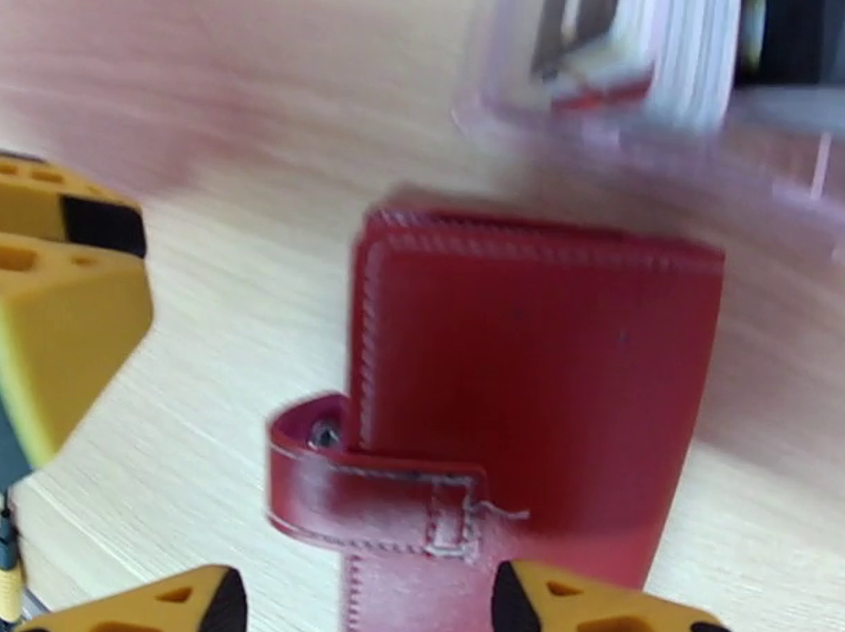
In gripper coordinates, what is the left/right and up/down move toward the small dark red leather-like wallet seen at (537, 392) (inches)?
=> Right 1.1 inches, up 1.0 inches.
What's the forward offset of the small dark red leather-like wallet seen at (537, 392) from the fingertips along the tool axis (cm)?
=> About 2.1 centimetres.
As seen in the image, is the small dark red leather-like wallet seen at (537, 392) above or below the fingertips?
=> Above.
